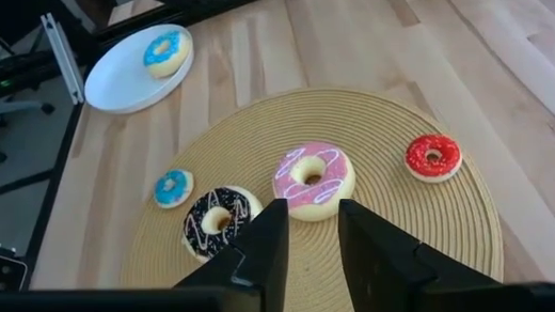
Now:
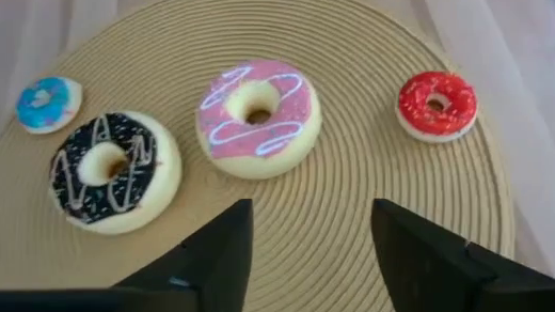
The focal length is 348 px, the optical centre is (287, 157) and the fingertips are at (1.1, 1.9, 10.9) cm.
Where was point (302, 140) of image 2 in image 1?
[344, 190]
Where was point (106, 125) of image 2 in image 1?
[215, 196]
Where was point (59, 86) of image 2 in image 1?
[179, 175]
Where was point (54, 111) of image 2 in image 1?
[178, 192]
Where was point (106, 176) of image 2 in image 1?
[218, 229]
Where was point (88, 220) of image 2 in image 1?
[211, 256]
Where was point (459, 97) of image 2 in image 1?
[446, 150]
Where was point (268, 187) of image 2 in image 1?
[325, 226]
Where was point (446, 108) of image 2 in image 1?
[439, 158]
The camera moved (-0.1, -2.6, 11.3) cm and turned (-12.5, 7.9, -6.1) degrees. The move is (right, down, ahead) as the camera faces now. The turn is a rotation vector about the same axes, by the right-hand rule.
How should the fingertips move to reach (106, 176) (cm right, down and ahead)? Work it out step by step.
Match in image 1: (218, 229)
Lens distortion: small
Without the rotation = (218, 229) rotated by (12.5, -7.9, 6.1) degrees = (165, 143)
Parallax in x = 165 - 106 = 59 px
Pixels from centre = 165 - 287 = -122 px
Depth = (focal length × move right - pixels from centre × move ahead) / parallax = (348 × (-0.1) - (-122) × 11.3) / 59 = (-34.8 - (-1378.6)) / 59 = 1343.8 / 59 = 22.8 cm
Right of the camera = (x - centre x) × depth / focal length = (106 - 287) × 22.8 / 348 = -11.9 cm
Down from the camera = (y - centre y) × depth / focal length = (176 - 157) × 22.8 / 348 = 1.2 cm
Offset = (right, down, depth) - fingertips = (-11.9, 1.2, 22.8) - (1.1, 1.9, 10.9) = (-13.0, -0.7, 11.9) cm
Between the fingers? no
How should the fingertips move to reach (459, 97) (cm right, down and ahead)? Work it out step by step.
Match in image 1: (446, 150)
Lens distortion: small
Without the rotation = (446, 150) rotated by (12.5, -7.9, 6.1) degrees = (398, 89)
Parallax in x = 398 - 459 = -61 px
Pixels from centre = 398 - 287 = 111 px
Depth = (focal length × move right - pixels from centre × move ahead) / parallax = (348 × (-0.1) - 111 × 11.3) / (-61) = (-34.8 - 1254.3) / (-61) = -1289.1 / (-61) = 21.1 cm
Right of the camera = (x - centre x) × depth / focal length = (459 - 287) × 21.1 / 348 = 10.4 cm
Down from the camera = (y - centre y) × depth / focal length = (97 - 157) × 21.1 / 348 = -3.6 cm
Offset = (right, down, depth) - fingertips = (10.4, -3.6, 21.1) - (1.1, 1.9, 10.9) = (9.3, -5.5, 10.2) cm
Between the fingers? no
